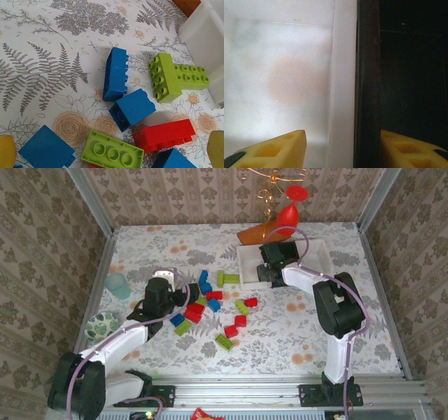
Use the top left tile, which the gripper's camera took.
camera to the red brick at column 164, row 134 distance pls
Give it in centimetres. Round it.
22cm
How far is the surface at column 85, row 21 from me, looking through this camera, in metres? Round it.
0.30m
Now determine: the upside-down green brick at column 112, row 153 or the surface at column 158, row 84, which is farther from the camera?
the surface at column 158, row 84
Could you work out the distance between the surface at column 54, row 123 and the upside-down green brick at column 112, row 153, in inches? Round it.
3in
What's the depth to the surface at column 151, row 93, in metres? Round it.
0.27m
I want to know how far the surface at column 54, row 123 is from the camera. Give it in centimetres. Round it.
22cm
